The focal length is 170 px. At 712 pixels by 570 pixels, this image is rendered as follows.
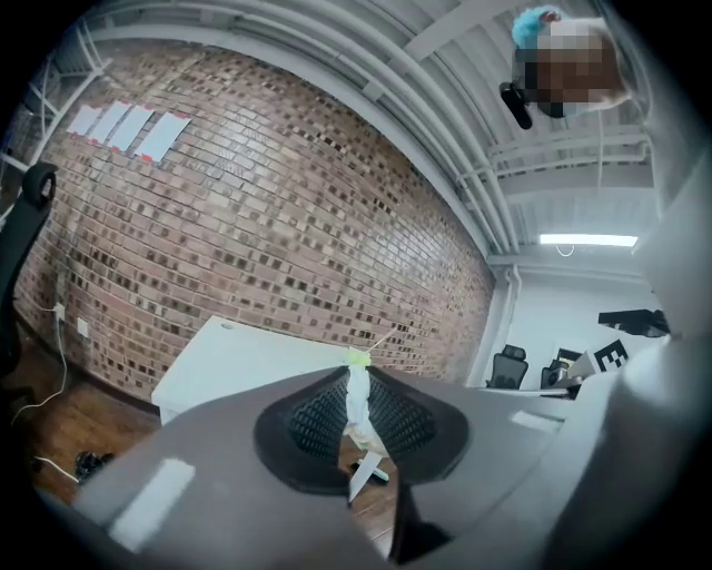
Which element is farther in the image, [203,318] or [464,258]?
[464,258]

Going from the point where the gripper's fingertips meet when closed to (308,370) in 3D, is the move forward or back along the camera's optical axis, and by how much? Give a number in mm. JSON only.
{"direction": "forward", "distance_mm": 471}

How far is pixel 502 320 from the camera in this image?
230.9 centimetres

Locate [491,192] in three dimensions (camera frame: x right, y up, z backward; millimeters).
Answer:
(1531, 1040, -1455)

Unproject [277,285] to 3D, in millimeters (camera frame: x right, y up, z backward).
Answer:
(-408, -10, -826)

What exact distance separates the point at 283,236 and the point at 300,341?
56.7cm

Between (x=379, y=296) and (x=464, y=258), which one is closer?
(x=379, y=296)

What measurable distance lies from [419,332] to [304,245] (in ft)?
4.16

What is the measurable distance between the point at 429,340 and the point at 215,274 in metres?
1.83

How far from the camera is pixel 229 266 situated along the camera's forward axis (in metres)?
0.69

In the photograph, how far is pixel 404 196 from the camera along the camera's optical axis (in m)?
1.25

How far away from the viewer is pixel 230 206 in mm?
662

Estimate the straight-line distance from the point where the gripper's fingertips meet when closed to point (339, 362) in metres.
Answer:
0.74

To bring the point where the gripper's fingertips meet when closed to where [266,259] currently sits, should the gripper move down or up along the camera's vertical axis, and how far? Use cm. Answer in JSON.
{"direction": "up", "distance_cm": 17.3}

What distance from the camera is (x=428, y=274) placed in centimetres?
148.8

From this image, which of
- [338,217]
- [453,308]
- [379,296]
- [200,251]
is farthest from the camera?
[453,308]

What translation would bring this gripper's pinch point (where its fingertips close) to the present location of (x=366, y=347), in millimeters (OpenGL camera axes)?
(69, -414, -1060)

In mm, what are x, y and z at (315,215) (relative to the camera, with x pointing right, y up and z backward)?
(-229, 385, -893)

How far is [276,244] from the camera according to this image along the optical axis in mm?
802

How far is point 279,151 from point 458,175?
157.6cm

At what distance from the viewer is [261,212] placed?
74.5 cm

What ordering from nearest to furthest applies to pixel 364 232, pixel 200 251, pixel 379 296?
pixel 200 251 < pixel 364 232 < pixel 379 296

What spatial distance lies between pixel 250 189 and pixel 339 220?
521mm

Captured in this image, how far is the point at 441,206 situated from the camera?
1536mm

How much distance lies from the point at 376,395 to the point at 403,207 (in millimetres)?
1387

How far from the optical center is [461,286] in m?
1.89

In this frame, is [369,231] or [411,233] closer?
[369,231]
